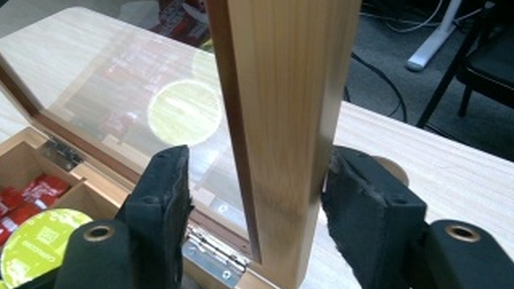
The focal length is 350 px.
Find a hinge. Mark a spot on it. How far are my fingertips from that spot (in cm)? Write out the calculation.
Where the fingertips would meet: at (255, 169), depth: about 11.2 cm
Hinge: at (214, 257), depth: about 19.1 cm
Ahead = object depth - fingertip depth = 19.1 - 11.2 = 7.9 cm
Right of the fingertips: about -1.6 cm
Down from the fingertips: about 5.3 cm
Total distance = sqrt(ahead^2 + right^2 + down^2) = sqrt(7.9^2 + (-1.6)^2 + 5.3^2) = 9.6 cm
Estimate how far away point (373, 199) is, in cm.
7.5
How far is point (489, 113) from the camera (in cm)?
132.4
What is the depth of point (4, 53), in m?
0.20
